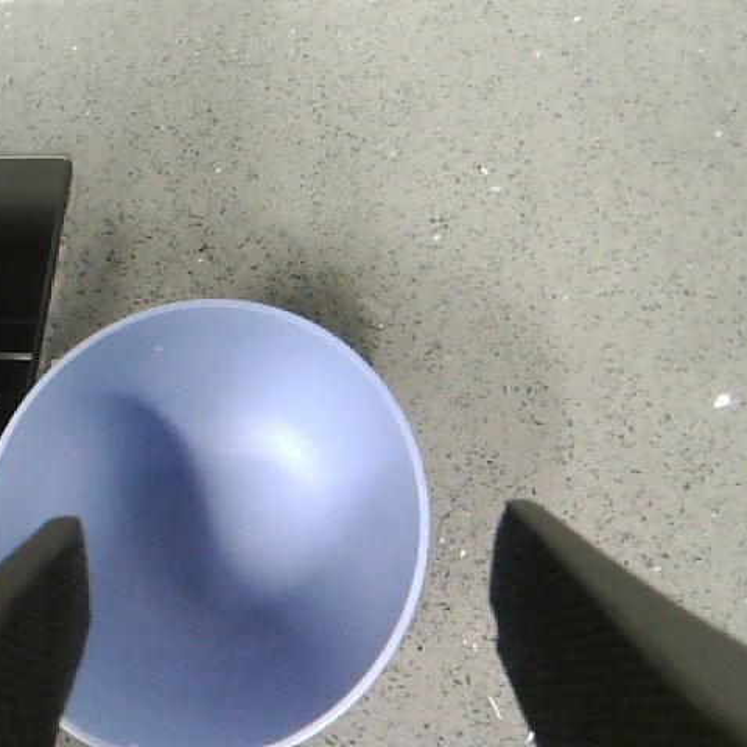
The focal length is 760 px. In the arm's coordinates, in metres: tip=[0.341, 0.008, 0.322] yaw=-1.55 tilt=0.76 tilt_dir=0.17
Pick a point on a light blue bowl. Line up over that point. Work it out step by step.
Light blue bowl: at (203, 514)
Spot straight below the gripper: (359, 620)
Error right in the image ~ -0.064 m
Error up in the image ~ 0.045 m
Image right, in the arm's axes = (cos(yaw), sin(yaw)) = (cos(-1.55), sin(-1.55)) = (0.021, -1.000)
Image up, in the arm's axes = (-sin(yaw), cos(yaw)) = (1.000, 0.021)
Move = error right * image right + error up * image up = -0.064 * (0.021, -1.000) + 0.045 * (1.000, 0.021) = (0.044, 0.065) m
Target = tip + move = (0.341, 0.008) + (0.044, 0.065) = (0.385, 0.073) m
Distance to move = sqrt(0.044**2 + 0.065**2) = 0.078 m
Lined up already (within 0.02 m)? 0.078 >= 0.02, so no
